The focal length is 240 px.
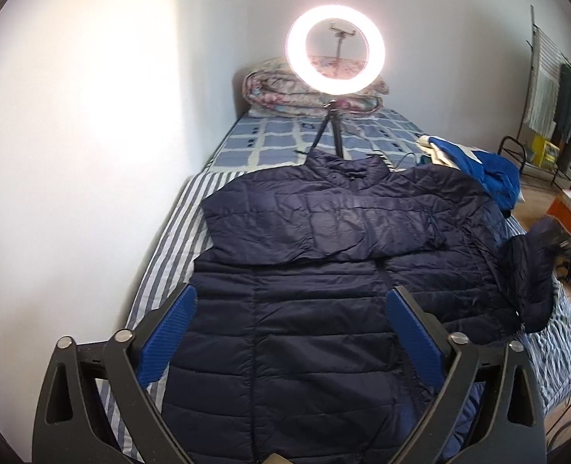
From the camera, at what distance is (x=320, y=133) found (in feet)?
2.19

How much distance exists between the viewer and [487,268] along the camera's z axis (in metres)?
0.33

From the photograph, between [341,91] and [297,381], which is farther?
[341,91]

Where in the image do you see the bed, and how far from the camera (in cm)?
[160,270], 38.2 cm

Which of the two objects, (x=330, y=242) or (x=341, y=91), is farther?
(x=341, y=91)

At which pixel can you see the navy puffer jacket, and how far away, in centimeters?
[326,285], 33.9 centimeters

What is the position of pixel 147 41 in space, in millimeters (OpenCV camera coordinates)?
(-280, -374, 287)

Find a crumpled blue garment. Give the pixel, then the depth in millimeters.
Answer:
(480,169), 443 millimeters

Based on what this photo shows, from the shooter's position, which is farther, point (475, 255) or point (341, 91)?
point (341, 91)

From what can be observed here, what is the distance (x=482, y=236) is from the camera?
36.1 cm

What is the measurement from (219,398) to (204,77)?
32.94 inches

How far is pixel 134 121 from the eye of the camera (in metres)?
0.33

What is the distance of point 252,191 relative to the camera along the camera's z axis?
52.2 cm

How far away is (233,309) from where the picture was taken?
0.32 meters

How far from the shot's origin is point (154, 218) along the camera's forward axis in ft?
1.47

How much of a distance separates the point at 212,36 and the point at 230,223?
71.9 centimetres

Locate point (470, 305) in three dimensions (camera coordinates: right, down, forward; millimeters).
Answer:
(306, 128, 285)

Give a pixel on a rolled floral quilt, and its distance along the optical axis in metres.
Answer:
(272, 91), 1.024 metres

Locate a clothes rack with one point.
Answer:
[550,99]

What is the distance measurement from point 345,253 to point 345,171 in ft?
0.96

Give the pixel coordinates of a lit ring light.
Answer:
[335,55]

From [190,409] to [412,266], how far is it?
39.7 centimetres

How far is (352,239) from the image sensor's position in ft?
1.34
